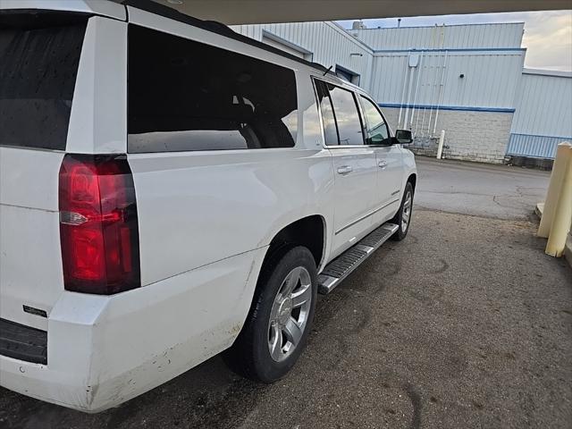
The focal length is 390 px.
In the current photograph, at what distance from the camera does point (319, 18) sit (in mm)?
6398

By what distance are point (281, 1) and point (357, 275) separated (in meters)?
4.00

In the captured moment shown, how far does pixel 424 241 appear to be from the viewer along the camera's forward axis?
234 inches

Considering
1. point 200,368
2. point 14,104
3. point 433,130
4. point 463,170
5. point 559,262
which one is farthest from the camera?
point 433,130

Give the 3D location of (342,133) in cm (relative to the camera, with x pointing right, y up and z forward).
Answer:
(50, 71, 343)

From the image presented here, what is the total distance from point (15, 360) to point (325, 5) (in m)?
5.72

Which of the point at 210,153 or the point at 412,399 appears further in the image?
the point at 412,399

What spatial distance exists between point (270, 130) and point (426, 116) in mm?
20111

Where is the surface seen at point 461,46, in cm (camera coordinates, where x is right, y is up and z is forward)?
(898, 862, 1998)

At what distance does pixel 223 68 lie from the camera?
2.03 m

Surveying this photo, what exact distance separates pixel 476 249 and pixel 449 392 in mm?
3648

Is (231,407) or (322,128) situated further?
(322,128)

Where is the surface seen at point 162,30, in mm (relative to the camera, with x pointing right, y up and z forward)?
(-534, 793, 1687)

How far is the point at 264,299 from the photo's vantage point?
2279 mm

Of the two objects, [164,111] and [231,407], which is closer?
[164,111]

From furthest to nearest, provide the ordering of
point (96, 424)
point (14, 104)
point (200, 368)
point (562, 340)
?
point (562, 340)
point (200, 368)
point (96, 424)
point (14, 104)

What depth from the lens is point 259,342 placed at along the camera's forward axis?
90.3 inches

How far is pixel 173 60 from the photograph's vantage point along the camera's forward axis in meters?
1.73

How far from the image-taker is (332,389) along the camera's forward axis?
99.2 inches

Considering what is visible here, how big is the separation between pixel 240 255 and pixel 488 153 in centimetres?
2062

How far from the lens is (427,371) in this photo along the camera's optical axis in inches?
109

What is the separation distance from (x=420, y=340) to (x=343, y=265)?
869 mm

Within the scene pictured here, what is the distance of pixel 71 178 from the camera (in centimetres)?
141
